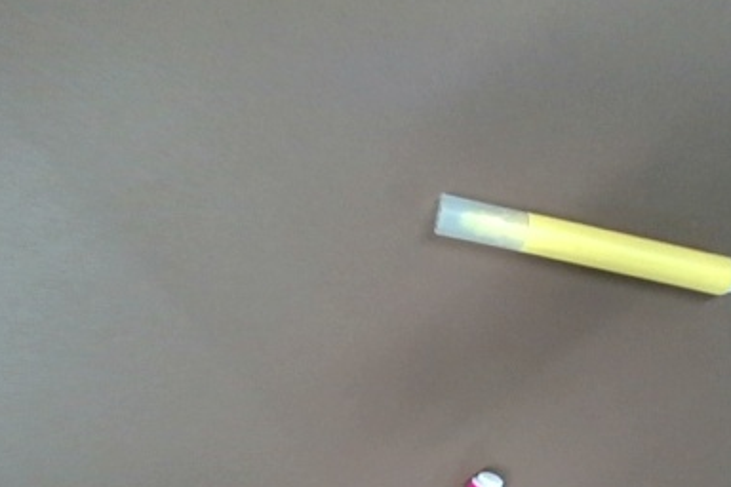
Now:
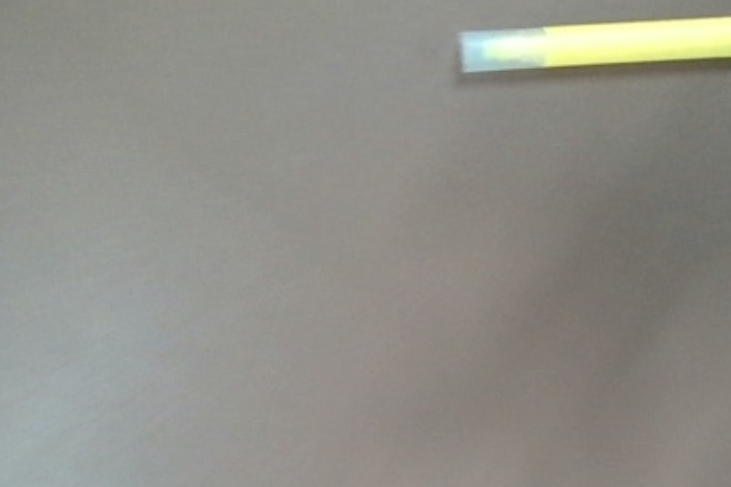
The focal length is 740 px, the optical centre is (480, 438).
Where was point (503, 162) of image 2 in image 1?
[450, 329]
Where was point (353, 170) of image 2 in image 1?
[291, 296]
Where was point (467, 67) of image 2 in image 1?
[440, 229]
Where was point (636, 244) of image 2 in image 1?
[560, 440]
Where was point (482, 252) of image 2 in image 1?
[403, 408]
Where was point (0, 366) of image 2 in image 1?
out of view
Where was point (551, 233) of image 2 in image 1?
[478, 408]
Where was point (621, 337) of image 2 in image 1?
out of view
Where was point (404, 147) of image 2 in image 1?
[351, 288]
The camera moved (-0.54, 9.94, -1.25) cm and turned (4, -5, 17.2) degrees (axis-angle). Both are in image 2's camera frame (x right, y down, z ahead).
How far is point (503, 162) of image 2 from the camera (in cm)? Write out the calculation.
In image 1: (450, 329)
Lens distortion: small
Corrected for the turn = (450, 329) rotated by (-4, 5, -17.2) degrees = (491, 385)
Shift in y = 385 - 162 = 223 px
Pixels from centre = 385 - 438 = -53 px
Depth = (focal length × move down - pixels from centre × move ahead) / shift = (740 × 9.94 - (-53) × (-1.25)) / 223 = (7355.6 - 66.25) / 223 = 7289.35 / 223 = 32.7 cm
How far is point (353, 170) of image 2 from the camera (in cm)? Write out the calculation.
In image 1: (291, 296)
Lens distortion: small
Corrected for the turn = (291, 296) rotated by (-4, 5, -17.2) degrees = (334, 401)
Shift in y = 401 - 170 = 231 px
Pixels from centre = 401 - 438 = -37 px
Depth = (focal length × move down - pixels from centre × move ahead) / shift = (740 × 9.94 - (-37) × (-1.25)) / 231 = (7355.6 - 46.25) / 231 = 7309.35 / 231 = 31.6 cm
